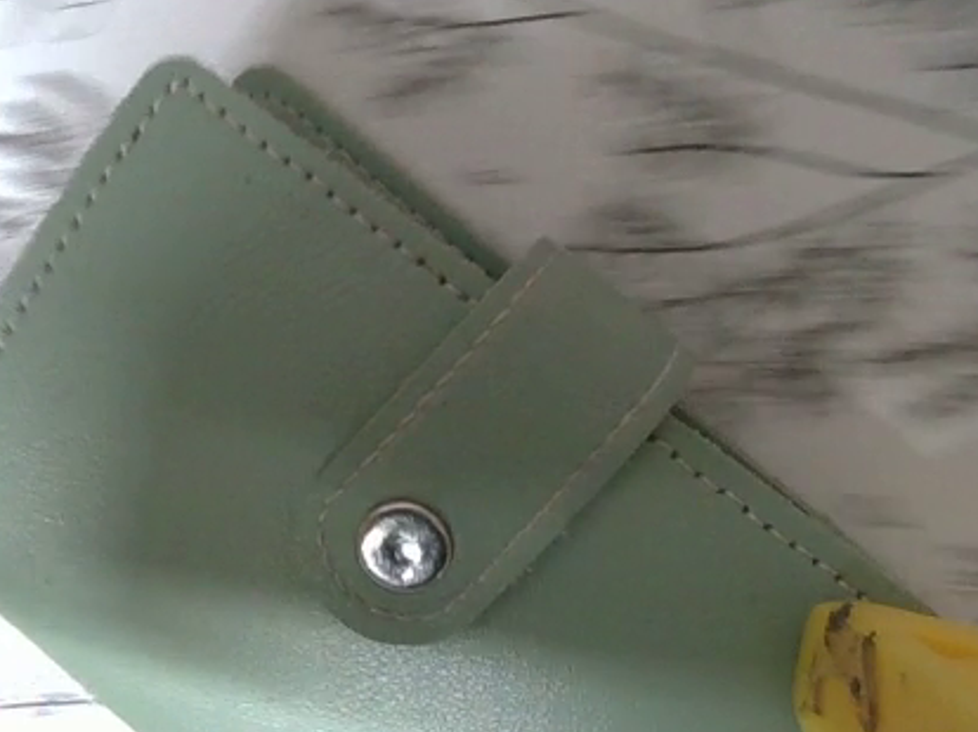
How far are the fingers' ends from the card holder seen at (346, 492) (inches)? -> about 0.7 inches
